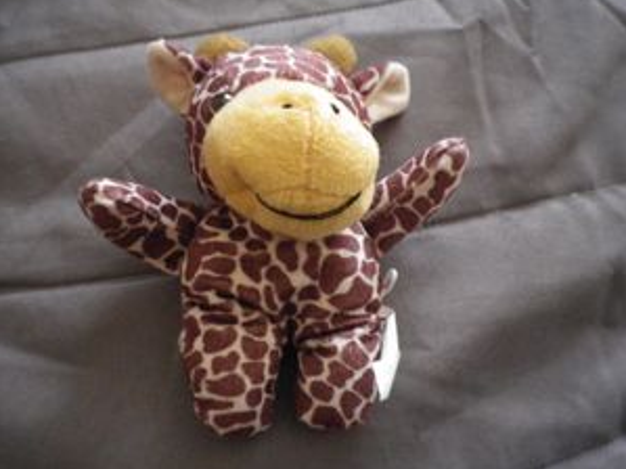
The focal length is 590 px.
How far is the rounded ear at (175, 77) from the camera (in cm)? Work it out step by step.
Opposite edges: (147, 47), (202, 75)
Real size ≈ 2.8 cm
Size in pixels = √((202 − 147)² + (75 − 47)²) = 62 px
Depth = focal length × real size ÷ size in pixels = 590 × 2.8 ÷ 62 = 26.6 cm
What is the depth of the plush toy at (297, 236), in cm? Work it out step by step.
Opposite edges: (227, 35), (227, 434)
Real size ≈ 17.2 cm
Size in pixels = 434 − 35 = 399 px
Depth = focal length × real size ÷ size in pixels = 590 × 17.2 ÷ 399 = 25.4 cm
